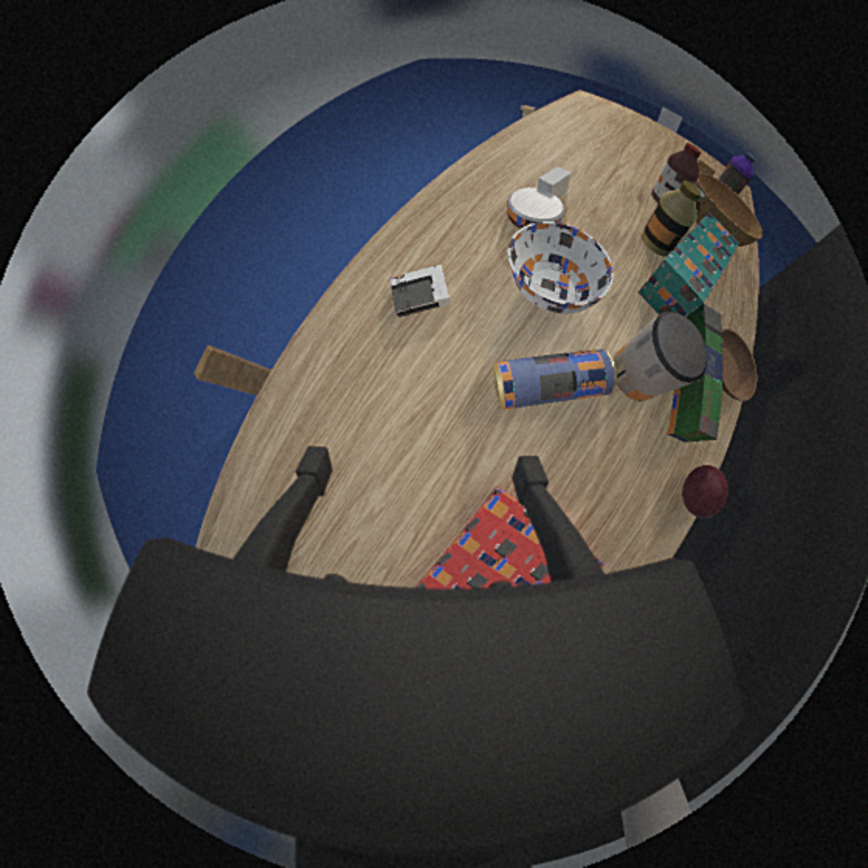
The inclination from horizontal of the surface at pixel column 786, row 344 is 90 degrees.
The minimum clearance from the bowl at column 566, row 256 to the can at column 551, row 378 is 45 millimetres.
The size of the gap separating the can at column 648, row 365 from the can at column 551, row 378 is 18 millimetres.
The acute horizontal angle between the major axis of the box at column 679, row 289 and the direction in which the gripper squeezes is 43 degrees.
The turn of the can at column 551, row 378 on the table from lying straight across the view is 8 degrees.
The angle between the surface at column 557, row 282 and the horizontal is 0 degrees.
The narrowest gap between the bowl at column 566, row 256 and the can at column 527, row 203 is 43 millimetres.
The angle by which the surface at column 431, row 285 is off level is 0 degrees.
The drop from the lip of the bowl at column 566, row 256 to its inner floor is 65 millimetres.
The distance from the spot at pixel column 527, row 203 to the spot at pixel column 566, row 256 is 105 millimetres.
